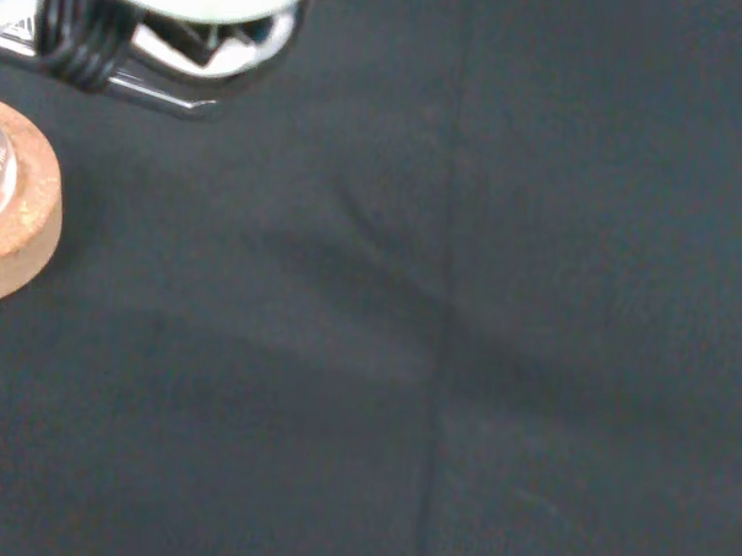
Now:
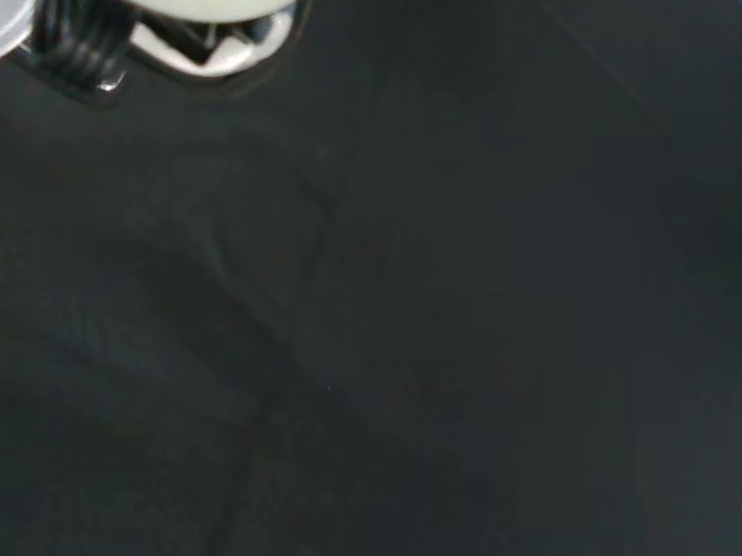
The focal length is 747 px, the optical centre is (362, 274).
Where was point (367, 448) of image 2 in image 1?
[568, 384]
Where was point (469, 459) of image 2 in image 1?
[688, 376]
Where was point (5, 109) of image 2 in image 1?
[132, 146]
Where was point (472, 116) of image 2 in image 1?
[578, 40]
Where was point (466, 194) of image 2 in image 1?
[596, 114]
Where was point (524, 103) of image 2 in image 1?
[630, 14]
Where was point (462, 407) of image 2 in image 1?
[663, 324]
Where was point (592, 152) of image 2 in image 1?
[724, 41]
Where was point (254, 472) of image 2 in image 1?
[455, 425]
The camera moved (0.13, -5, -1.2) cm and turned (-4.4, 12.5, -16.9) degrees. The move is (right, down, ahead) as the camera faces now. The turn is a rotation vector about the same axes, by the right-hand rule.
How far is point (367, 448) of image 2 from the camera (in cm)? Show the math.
Match in image 1: (568, 384)
Lens distortion: small
Corrected for the turn = (568, 384) rotated by (4.4, -12.5, 16.9) degrees = (371, 353)
Parallax in y = 353 - 448 = -95 px
Pixels from centre = 353 - 274 = 79 px
Depth = (focal length × move down - pixels from centre × move ahead) / parallax = (747 × (-5) - 79 × (-1.2)) / (-95) = (-3735 - (-94.8)) / (-95) = -3640.2 / (-95) = 38.3 cm
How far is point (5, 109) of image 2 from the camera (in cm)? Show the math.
Match in image 1: (132, 146)
Lens distortion: small
Corrected for the turn = (132, 146) rotated by (4.4, -12.5, 16.9) degrees = (-3, -23)
Parallax in y = -23 - 109 = -132 px
Pixels from centre = -23 - 274 = -297 px
Depth = (focal length × move down - pixels from centre × move ahead) / parallax = (747 × (-5) - (-297) × (-1.2)) / (-132) = (-3735 - 356.4) / (-132) = -4091.4 / (-132) = 31.0 cm
